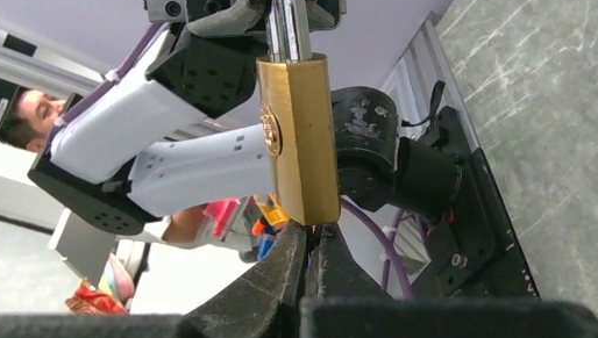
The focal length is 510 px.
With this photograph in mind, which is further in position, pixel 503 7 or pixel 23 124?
pixel 23 124

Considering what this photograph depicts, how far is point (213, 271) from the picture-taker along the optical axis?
2.987 metres

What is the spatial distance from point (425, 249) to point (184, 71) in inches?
11.04

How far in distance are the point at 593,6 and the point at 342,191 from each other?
24.3 centimetres

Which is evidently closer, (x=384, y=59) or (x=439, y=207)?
(x=439, y=207)

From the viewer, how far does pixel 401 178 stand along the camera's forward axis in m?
0.422

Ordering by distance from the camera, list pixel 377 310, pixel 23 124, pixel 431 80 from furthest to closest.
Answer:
pixel 23 124 → pixel 431 80 → pixel 377 310

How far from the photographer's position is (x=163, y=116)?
0.382 m

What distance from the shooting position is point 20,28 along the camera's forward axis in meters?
0.749

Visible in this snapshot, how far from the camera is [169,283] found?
292.0cm

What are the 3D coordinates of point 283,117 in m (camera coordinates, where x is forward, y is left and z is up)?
(0.118, 0.003, 0.012)

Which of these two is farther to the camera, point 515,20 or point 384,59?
point 384,59

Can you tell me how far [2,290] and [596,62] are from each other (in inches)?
128.61

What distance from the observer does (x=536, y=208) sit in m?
0.357

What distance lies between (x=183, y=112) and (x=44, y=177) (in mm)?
179

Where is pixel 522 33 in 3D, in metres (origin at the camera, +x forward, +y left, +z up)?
(0.449, -0.207, 0.126)

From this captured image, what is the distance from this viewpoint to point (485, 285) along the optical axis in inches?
14.95

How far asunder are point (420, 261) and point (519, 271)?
13.3 cm

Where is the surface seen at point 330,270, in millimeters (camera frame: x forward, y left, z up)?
(99, -6, -20)

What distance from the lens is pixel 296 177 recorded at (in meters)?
0.120

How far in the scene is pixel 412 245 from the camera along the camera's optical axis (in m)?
0.503

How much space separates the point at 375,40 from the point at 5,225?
3.216m

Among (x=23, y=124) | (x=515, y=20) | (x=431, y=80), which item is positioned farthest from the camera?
(x=23, y=124)
